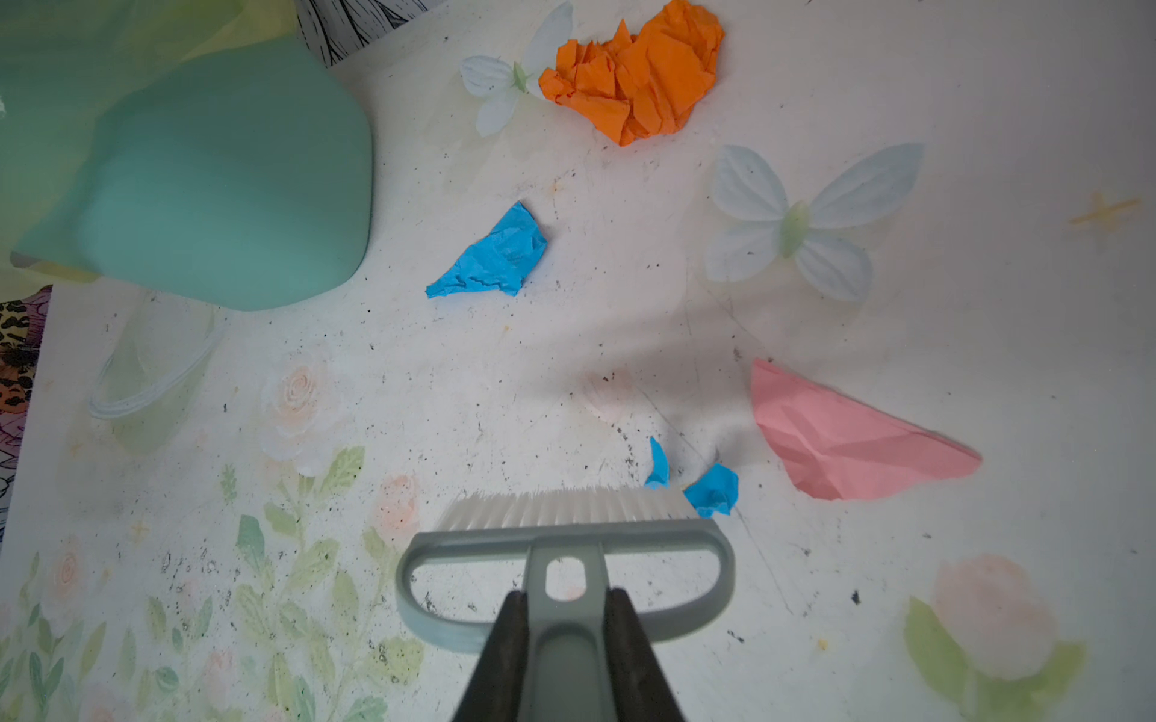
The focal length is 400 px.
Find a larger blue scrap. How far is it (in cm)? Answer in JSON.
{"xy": [494, 256], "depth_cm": 29.4}
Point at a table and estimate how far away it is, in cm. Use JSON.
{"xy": [438, 375], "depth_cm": 30.5}
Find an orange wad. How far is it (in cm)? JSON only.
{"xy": [639, 76], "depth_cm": 26.7}
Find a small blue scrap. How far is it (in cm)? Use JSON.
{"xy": [712, 491], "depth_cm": 20.6}
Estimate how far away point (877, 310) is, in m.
0.21
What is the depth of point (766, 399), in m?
0.22
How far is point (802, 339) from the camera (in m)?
0.22
